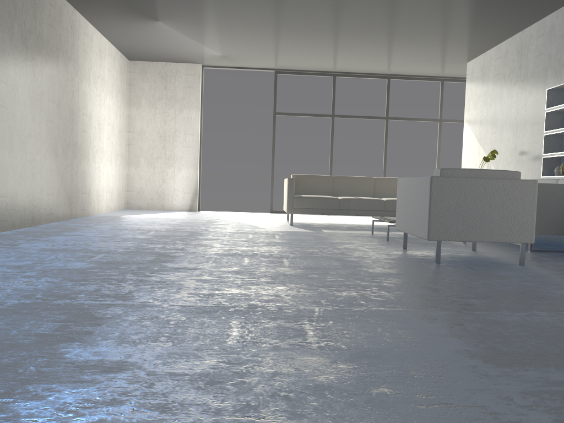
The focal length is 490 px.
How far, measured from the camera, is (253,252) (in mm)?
3565

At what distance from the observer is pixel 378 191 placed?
22.0ft

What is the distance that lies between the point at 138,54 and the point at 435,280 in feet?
21.7

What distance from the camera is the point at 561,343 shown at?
163 cm

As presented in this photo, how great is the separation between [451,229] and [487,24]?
3.68 metres

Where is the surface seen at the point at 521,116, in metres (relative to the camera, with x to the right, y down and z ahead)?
(2.93, -1.16, 5.97)

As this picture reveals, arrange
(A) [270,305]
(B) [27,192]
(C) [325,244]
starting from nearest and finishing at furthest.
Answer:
(A) [270,305] → (C) [325,244] → (B) [27,192]

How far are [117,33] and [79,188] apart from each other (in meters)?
2.25

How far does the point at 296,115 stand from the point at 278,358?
745 cm

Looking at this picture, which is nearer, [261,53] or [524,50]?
[524,50]

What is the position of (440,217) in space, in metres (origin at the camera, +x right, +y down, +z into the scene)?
(1.08, 0.04, 3.31)

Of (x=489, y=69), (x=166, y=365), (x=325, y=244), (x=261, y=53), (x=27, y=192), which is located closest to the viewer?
(x=166, y=365)

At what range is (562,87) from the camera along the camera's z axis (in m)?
5.32

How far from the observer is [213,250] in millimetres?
3610

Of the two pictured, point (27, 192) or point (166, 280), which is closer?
point (166, 280)

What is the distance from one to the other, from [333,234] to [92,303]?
347cm

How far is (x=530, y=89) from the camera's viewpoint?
19.0 feet

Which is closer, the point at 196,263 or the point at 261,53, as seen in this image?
the point at 196,263

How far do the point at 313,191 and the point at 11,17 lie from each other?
12.9ft

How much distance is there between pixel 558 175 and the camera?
535 cm

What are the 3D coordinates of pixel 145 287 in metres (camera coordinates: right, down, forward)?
(-0.64, 0.35, 2.28)

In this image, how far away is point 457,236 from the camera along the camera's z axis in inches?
131

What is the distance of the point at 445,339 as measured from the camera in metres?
1.63
